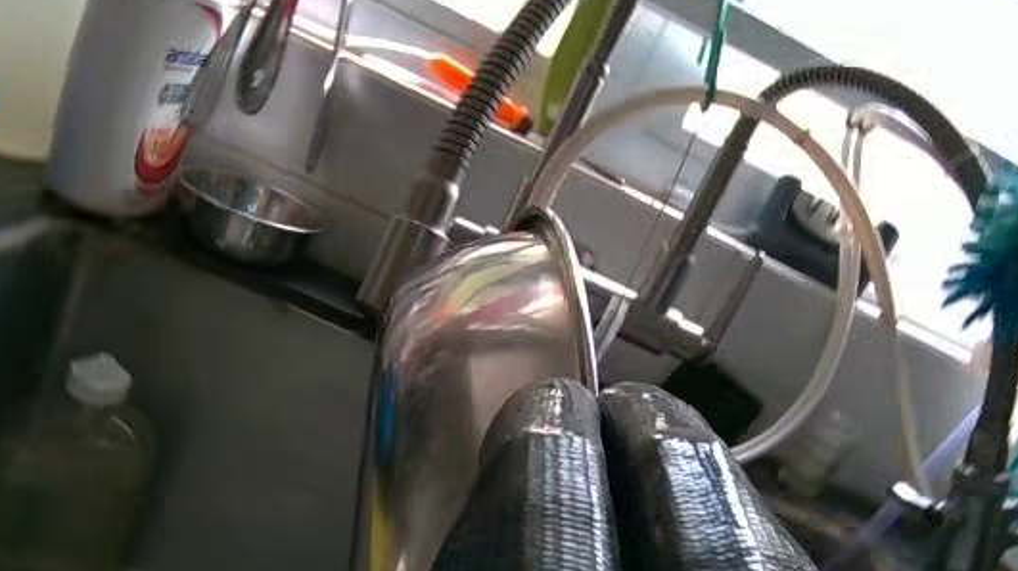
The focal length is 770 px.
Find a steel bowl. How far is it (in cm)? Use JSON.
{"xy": [246, 219], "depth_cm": 44.2}
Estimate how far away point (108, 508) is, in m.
0.44
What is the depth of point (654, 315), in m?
0.48
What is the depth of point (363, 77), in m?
0.49
